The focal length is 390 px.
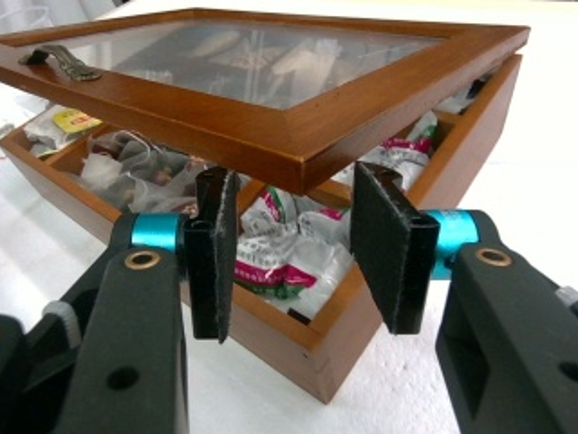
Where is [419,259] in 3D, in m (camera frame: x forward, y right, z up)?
(0.081, 0.026, -0.009)

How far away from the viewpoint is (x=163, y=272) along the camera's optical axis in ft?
0.217

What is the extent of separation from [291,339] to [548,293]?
7.5cm

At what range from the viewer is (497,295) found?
0.213 feet

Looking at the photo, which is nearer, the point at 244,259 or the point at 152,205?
the point at 244,259

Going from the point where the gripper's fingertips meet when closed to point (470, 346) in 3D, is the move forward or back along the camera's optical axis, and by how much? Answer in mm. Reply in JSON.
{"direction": "back", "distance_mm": 36}

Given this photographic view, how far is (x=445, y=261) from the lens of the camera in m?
0.083

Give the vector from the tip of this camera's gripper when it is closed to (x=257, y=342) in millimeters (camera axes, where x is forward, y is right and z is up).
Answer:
(41, -14, -43)

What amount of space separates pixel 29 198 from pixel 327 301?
0.265m

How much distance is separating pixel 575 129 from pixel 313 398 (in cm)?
21.8

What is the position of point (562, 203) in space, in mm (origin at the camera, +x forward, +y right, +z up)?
(206, 138, 7)

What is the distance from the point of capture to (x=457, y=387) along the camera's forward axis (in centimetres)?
7.5

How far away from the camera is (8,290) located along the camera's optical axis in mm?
224

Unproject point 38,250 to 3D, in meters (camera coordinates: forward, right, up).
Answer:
(0.244, -0.163, -0.022)

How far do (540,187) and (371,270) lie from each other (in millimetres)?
165

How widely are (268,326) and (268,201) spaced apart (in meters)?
0.057

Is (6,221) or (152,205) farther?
(6,221)

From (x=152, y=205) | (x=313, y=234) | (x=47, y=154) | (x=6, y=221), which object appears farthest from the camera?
(x=6, y=221)

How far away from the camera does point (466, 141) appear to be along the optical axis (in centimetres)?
17.6

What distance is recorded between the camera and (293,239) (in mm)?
154

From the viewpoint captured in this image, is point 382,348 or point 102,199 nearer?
point 382,348

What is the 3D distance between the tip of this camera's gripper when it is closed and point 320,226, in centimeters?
4.6

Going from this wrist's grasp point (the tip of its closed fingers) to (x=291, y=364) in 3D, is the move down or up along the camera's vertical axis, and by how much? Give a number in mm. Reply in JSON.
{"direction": "down", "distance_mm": 47}

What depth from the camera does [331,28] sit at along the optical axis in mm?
264

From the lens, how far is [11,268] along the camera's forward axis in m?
0.236

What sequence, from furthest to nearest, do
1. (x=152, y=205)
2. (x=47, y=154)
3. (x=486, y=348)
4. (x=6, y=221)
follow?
(x=6, y=221)
(x=47, y=154)
(x=152, y=205)
(x=486, y=348)

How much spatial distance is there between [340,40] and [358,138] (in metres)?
0.154
